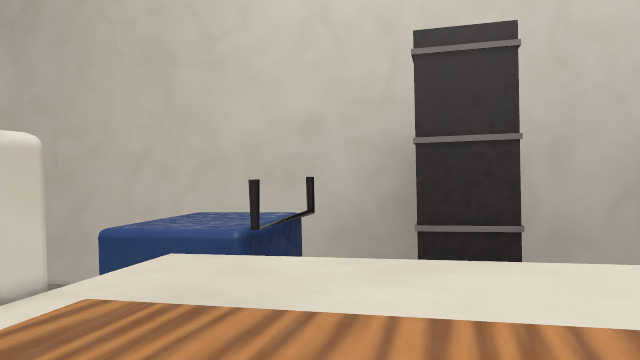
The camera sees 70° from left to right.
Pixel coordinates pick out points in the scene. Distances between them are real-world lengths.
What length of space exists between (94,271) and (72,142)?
1182 millimetres

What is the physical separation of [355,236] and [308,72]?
4.327 ft

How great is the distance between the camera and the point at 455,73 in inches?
79.31

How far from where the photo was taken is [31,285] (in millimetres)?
879

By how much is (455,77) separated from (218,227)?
1244 mm

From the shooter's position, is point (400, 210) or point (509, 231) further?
point (400, 210)

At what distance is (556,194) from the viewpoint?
10.179 feet

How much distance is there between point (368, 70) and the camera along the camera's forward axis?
3.415 meters

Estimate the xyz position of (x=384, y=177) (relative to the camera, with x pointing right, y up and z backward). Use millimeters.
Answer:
(482, 19, -3401)

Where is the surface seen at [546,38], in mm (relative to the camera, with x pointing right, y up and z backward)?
(1544, 964, -3099)

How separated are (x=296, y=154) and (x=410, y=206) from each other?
965 millimetres

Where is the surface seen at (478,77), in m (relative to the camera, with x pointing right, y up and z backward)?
(0.694, 0.449, -1.990)

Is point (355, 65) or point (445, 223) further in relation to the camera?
point (355, 65)

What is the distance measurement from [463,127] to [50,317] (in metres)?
1.783

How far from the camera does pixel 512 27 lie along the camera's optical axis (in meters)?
1.951

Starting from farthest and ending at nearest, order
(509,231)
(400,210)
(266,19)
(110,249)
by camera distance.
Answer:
(266,19), (400,210), (509,231), (110,249)

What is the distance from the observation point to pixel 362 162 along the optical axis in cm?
344.1

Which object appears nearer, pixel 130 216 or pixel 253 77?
pixel 253 77

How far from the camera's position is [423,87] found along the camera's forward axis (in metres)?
2.051

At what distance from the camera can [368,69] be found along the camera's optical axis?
11.204 ft

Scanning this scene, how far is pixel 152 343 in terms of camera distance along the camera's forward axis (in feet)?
1.558

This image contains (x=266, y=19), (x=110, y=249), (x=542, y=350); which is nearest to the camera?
(x=542, y=350)

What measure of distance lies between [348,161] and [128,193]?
6.485ft
